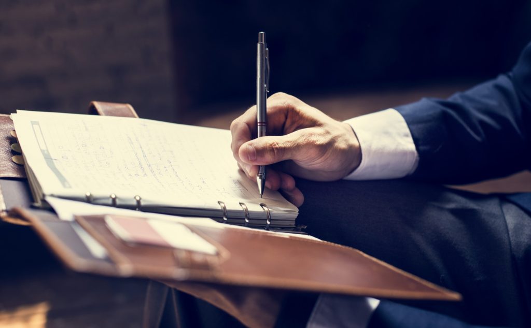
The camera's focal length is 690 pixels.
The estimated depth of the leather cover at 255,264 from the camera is 41.1 cm.
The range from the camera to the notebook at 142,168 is 53.2 cm.
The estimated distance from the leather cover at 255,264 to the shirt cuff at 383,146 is 25.4 cm.
